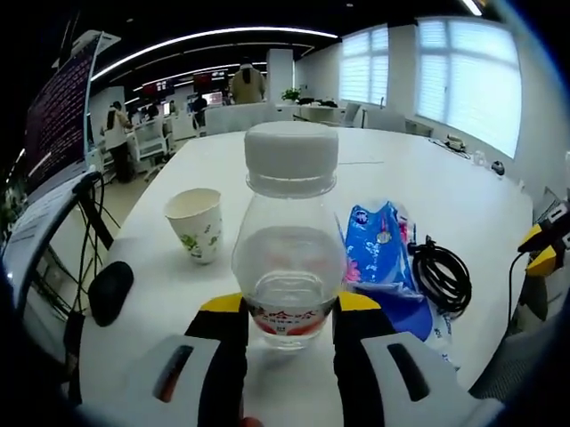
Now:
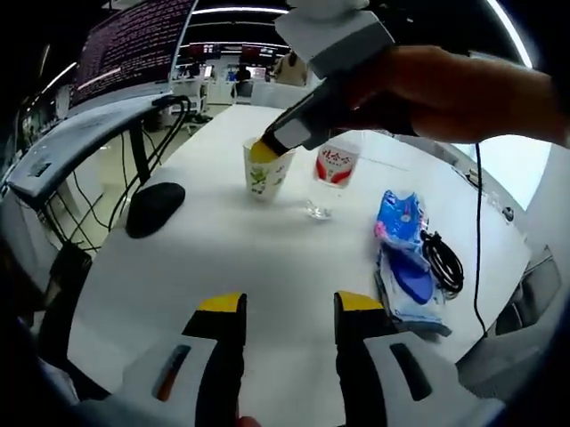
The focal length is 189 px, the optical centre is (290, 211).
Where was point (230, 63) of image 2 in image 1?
[188, 94]
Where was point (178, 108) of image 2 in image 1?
[146, 153]
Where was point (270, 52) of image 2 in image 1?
[221, 75]
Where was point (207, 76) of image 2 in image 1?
[167, 113]
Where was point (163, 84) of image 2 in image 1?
[82, 163]
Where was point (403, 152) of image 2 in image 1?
[374, 141]
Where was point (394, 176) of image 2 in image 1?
[364, 175]
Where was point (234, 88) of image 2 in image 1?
[194, 119]
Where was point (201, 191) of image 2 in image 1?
[149, 263]
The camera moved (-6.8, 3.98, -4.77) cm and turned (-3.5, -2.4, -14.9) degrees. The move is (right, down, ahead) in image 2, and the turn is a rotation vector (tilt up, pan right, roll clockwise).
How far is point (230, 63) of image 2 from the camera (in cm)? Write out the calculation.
In image 1: (188, 94)
Lens distortion: too large to triangulate
Depth by eye: about 253.7 cm
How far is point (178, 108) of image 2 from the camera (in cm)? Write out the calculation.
In image 1: (146, 153)
Lens distortion: too large to triangulate
Depth by eye: about 209.2 cm
